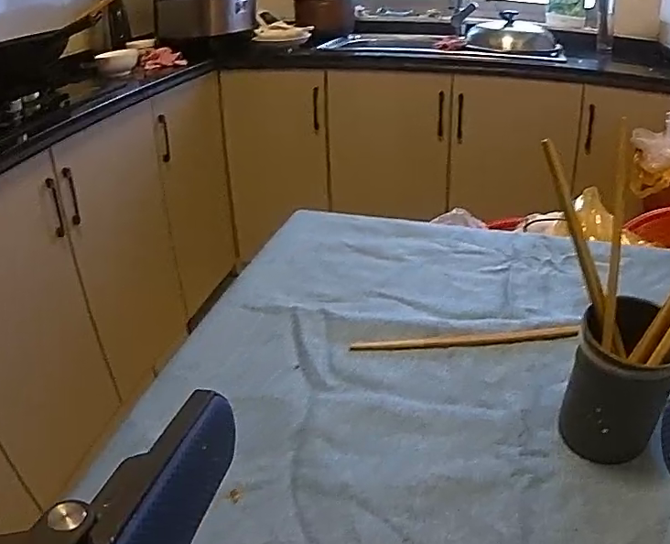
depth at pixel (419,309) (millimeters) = 545
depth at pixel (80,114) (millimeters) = 1119
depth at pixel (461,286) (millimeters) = 578
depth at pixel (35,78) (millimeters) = 1194
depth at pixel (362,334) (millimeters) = 515
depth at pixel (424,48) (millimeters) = 1540
